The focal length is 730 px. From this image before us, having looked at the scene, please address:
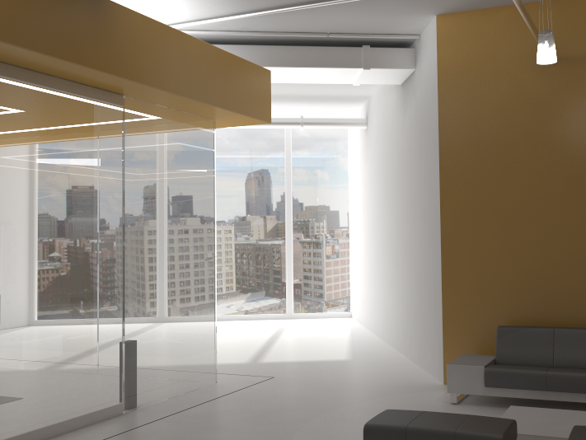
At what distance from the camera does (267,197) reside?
16763 millimetres

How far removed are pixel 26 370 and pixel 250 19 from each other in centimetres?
490

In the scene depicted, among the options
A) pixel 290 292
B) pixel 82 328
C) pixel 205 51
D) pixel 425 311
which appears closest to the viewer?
pixel 82 328

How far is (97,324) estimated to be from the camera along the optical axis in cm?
732

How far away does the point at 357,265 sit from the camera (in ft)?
51.8

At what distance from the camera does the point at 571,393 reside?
7089 millimetres

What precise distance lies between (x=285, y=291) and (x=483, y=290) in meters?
8.57

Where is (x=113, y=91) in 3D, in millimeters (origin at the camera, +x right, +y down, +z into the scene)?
(-1825, -1307, 7548)

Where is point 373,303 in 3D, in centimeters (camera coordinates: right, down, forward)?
(152, 157, 1370)

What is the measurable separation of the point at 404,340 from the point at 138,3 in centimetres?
605

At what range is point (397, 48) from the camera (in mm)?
10003

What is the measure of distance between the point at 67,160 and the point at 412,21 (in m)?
4.63

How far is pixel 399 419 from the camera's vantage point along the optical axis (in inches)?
210

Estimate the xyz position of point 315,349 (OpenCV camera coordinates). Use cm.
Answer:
(36, 209, 1182)

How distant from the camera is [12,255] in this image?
6414mm

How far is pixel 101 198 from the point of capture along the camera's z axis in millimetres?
7413

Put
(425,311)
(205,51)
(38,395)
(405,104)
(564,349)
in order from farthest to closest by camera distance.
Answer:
1. (405,104)
2. (425,311)
3. (205,51)
4. (564,349)
5. (38,395)

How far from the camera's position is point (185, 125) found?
28.5 feet

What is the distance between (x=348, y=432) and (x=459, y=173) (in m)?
3.55

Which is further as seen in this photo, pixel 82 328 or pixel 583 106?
pixel 583 106

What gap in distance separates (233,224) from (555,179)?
9.57m

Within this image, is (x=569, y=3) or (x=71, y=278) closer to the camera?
(x=71, y=278)

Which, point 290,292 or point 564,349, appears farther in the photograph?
point 290,292
